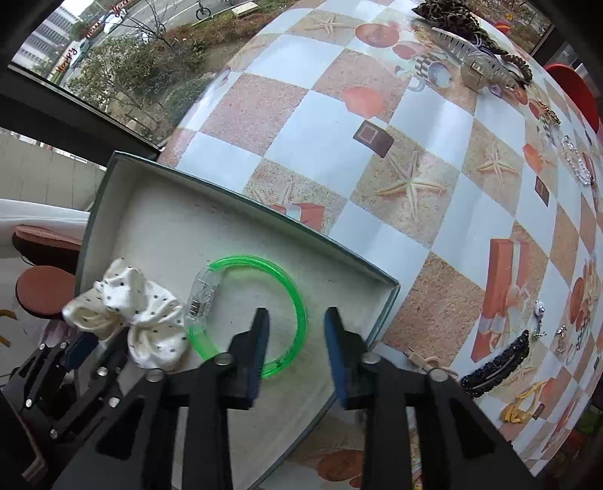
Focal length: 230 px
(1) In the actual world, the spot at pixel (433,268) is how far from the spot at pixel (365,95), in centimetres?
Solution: 13.4 cm
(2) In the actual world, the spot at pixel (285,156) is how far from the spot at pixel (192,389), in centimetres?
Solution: 14.1 cm
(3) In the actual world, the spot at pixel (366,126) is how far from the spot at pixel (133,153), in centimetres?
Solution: 62.0 cm
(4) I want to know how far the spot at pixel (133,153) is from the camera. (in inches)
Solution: 18.4 in
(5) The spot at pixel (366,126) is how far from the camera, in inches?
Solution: 5.4 in
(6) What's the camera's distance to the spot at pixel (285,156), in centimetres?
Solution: 14.4 cm
